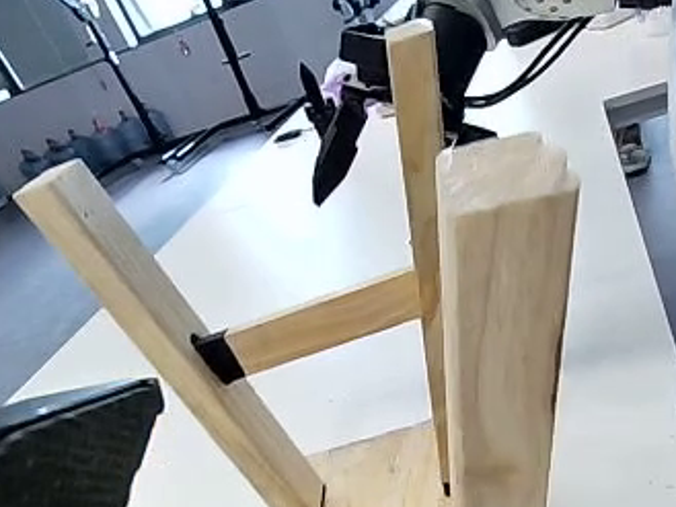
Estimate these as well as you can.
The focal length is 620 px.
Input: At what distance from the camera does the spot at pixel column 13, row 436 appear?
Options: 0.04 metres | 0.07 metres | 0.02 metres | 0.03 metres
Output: 0.07 metres
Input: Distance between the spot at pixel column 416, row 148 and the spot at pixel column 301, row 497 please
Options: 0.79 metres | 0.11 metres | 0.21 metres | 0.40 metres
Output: 0.21 metres
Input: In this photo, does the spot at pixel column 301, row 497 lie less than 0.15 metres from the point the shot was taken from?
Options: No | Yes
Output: No
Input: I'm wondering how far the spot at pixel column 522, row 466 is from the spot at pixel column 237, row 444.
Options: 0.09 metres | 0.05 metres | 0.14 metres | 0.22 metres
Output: 0.22 metres
